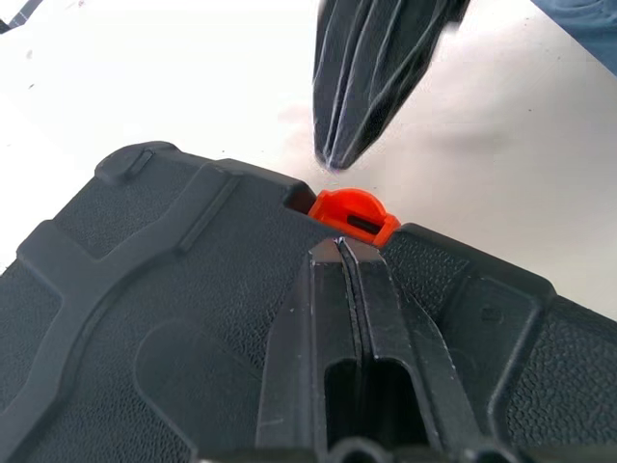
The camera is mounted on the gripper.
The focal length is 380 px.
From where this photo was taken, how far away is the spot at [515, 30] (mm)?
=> 215mm
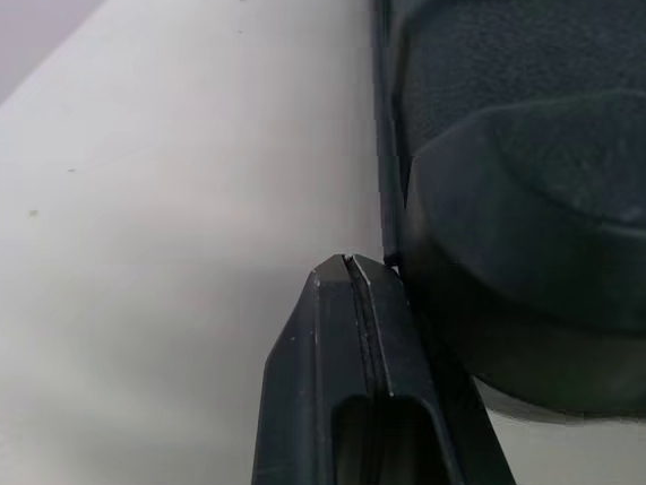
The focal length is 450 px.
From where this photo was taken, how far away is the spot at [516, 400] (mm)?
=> 76mm
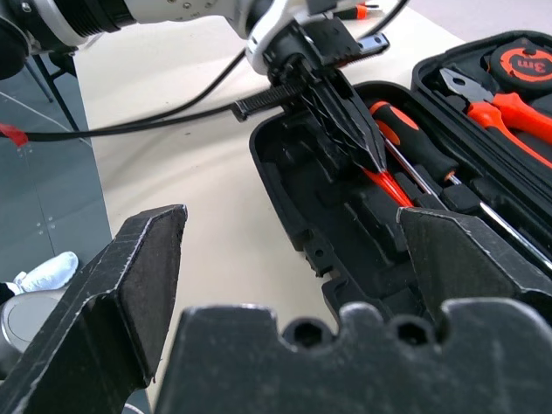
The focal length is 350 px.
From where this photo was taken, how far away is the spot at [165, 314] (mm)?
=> 80mm
